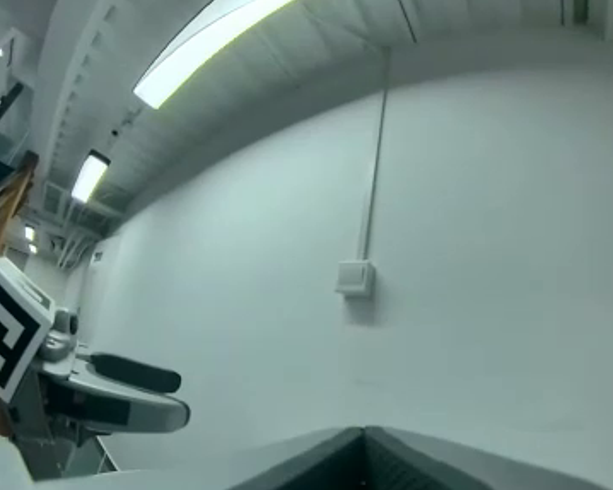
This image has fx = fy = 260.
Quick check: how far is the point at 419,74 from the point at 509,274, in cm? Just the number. 94.1
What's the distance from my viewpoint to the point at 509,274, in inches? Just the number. 18.0
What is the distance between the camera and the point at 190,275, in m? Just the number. 1.290
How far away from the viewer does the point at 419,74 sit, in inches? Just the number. 37.8
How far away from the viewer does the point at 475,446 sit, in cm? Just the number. 34.0
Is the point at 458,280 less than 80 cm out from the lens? yes
